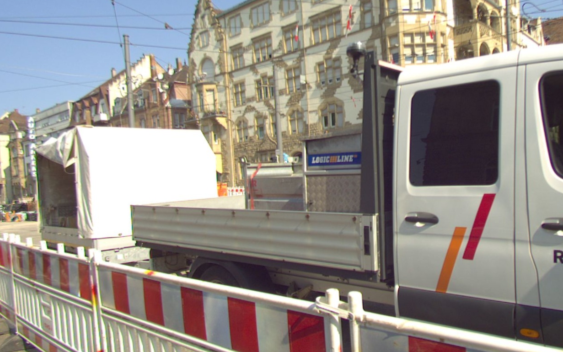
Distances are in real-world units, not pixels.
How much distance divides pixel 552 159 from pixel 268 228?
7.44 ft

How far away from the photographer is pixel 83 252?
7309mm

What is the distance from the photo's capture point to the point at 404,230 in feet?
10.7

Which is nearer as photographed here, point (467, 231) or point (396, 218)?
point (467, 231)

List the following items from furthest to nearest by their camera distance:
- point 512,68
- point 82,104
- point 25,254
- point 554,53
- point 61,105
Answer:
point 61,105, point 82,104, point 25,254, point 512,68, point 554,53

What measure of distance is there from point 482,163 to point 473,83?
19.5 inches

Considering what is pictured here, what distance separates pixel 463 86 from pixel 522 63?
0.36m

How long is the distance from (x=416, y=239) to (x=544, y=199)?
853 mm

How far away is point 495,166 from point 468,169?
7.4 inches

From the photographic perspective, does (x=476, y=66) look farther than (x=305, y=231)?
No

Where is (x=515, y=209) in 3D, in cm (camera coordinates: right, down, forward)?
(136, 19, 254)

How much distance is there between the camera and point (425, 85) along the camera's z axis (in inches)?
119

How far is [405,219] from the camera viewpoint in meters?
3.05

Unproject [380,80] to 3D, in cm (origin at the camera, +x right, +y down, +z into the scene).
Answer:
(70, -65, 315)

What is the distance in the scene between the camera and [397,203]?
10.4ft

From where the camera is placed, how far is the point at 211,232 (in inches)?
175

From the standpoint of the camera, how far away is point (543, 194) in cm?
244

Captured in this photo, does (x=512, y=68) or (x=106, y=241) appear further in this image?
(x=106, y=241)

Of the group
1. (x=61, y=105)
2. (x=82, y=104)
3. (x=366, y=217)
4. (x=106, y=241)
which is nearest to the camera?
(x=366, y=217)

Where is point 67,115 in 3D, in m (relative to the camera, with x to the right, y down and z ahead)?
(-35.25, -9.68, 79.69)

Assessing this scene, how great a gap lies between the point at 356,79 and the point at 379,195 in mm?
804

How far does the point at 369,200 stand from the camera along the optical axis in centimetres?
319

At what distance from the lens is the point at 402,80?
11.0 feet
